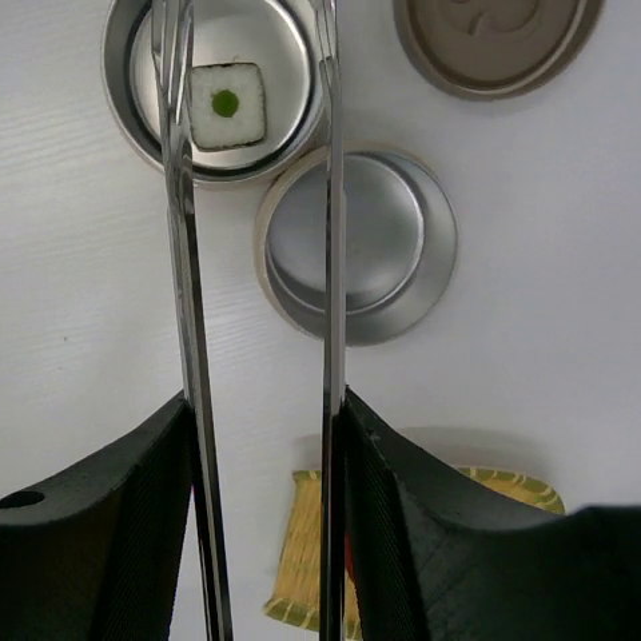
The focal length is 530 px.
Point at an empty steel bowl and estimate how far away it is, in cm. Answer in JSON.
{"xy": [358, 254], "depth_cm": 33.1}
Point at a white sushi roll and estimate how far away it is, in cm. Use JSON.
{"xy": [225, 107], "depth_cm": 27.4}
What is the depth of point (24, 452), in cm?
36.3
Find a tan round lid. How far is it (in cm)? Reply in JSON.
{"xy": [496, 40], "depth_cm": 29.6}
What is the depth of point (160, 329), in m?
0.342
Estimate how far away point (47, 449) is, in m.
0.364
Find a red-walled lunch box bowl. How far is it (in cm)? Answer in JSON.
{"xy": [118, 80], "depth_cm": 25.7}
